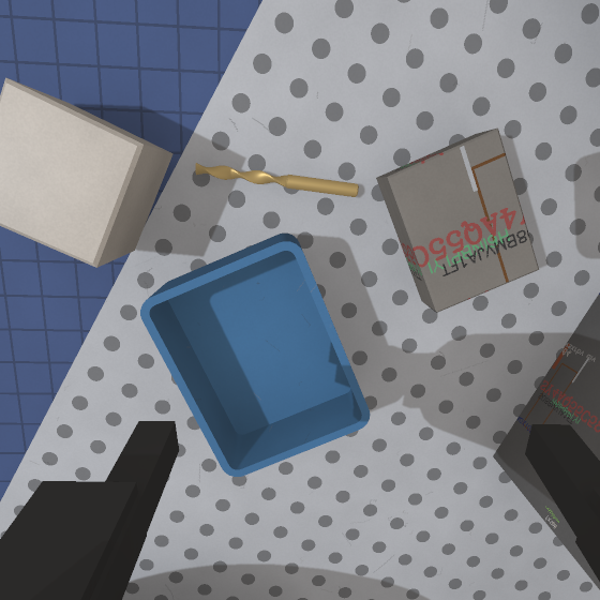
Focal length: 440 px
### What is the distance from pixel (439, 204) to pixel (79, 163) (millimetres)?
122 millimeters.

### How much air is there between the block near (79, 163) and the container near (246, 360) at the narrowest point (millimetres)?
18 millimeters.

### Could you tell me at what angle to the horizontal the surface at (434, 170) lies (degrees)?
0°.

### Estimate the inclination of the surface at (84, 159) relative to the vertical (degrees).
90°.

